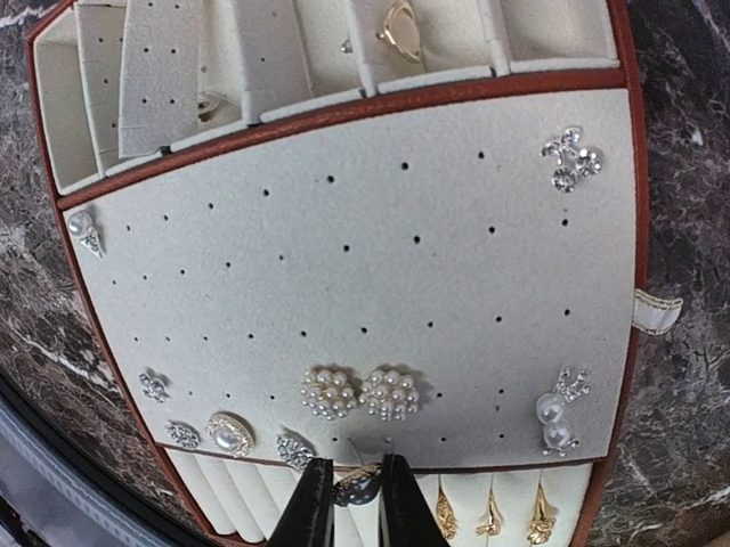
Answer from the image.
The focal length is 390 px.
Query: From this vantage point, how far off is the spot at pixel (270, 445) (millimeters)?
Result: 105
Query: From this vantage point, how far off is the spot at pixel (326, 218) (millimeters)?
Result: 77
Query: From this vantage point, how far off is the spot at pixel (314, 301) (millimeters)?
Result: 84
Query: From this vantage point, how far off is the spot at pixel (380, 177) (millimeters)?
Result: 71
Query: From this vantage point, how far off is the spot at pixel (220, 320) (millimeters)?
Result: 93
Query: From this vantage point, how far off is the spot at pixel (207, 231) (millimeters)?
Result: 85
